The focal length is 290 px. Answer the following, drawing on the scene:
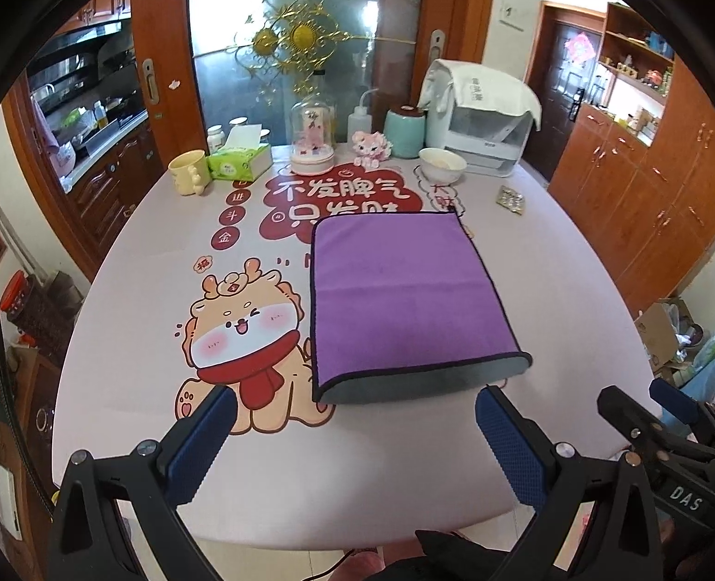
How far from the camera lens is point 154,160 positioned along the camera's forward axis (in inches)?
57.77

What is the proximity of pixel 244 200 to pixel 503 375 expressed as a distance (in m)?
0.570

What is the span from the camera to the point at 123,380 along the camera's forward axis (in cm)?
29.3

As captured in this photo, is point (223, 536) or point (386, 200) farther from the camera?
point (386, 200)

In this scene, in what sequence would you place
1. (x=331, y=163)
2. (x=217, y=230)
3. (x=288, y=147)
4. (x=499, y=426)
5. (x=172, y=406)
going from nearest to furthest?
(x=499, y=426)
(x=172, y=406)
(x=217, y=230)
(x=331, y=163)
(x=288, y=147)

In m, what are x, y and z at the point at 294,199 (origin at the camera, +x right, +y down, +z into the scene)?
(-0.129, -0.188, 0.553)

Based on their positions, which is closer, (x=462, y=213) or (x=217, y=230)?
(x=217, y=230)

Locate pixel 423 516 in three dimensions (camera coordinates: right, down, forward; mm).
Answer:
(74, 246, 232)

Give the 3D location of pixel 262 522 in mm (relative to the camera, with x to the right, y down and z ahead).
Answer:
(-102, 247, 217)

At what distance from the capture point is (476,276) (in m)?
0.444

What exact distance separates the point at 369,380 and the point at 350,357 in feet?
0.159

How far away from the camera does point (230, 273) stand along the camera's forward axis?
0.423m

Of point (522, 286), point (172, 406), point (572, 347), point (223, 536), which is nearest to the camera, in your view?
point (223, 536)

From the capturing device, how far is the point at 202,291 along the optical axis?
1.305ft

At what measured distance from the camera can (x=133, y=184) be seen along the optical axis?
1.280 meters

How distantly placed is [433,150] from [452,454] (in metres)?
0.638

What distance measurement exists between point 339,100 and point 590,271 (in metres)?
0.772

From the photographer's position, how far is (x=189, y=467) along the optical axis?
63 mm

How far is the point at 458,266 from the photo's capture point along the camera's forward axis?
1.490 ft

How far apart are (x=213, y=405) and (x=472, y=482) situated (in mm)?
310

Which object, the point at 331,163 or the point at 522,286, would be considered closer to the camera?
the point at 522,286

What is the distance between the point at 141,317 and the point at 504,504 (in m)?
0.583

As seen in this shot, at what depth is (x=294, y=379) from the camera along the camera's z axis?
1.071 ft
